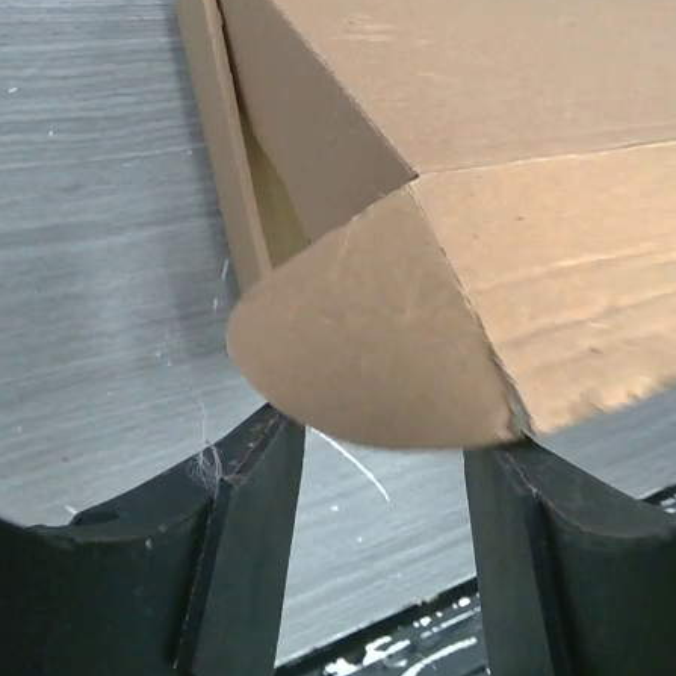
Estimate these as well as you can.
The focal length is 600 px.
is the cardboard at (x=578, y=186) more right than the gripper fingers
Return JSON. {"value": true}
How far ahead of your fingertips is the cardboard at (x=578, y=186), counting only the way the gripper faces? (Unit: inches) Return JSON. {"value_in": 1}
